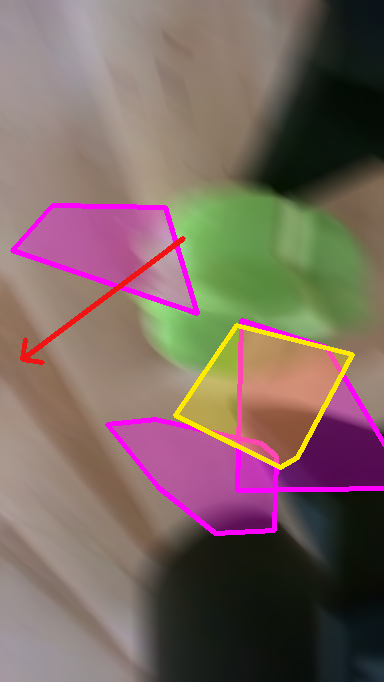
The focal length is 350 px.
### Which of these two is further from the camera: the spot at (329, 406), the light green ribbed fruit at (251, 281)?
The spot at (329, 406).

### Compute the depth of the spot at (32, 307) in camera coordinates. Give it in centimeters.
10.7 centimeters.

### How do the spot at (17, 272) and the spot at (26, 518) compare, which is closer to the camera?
The spot at (17, 272).

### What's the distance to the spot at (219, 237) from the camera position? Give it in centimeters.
8.2 centimeters.

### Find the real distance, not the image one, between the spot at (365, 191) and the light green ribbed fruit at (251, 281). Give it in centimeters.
8.2 centimeters.

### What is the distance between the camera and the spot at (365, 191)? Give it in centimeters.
13.0 centimeters.

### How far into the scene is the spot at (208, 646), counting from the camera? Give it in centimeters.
11.6 centimeters.

